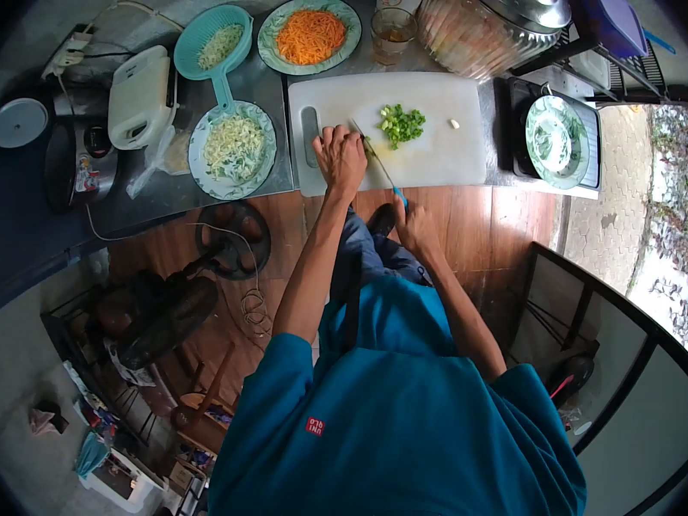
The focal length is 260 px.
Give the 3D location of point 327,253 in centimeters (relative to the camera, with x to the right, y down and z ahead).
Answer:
(-2.5, -0.7, 40.5)

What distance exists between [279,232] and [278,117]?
35.06 inches

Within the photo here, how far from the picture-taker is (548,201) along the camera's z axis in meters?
1.181

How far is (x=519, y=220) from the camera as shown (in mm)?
1228

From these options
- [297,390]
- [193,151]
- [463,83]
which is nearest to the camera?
[297,390]

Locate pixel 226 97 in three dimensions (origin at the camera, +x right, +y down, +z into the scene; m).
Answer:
(-0.221, -0.302, 0.391)

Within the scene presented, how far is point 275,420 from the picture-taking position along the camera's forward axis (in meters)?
0.227

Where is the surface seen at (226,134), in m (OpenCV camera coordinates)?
(-0.251, -0.265, 0.480)

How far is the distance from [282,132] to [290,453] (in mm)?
560

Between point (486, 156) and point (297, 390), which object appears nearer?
point (297, 390)

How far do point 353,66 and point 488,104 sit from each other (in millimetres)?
300

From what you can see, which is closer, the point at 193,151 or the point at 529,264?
the point at 193,151

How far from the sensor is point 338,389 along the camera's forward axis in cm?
28.3

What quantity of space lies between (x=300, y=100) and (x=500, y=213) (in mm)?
1215

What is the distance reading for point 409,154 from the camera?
0.488m

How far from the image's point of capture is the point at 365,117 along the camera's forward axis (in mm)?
470

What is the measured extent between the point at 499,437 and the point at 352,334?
31.3cm

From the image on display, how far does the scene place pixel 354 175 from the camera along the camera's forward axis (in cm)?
44.8

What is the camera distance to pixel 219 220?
1.323 m

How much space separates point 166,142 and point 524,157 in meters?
0.740

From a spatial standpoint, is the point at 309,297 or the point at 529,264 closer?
the point at 309,297

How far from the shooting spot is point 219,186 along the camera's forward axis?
0.519m

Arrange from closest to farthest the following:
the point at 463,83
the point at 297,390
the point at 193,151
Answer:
the point at 297,390, the point at 463,83, the point at 193,151
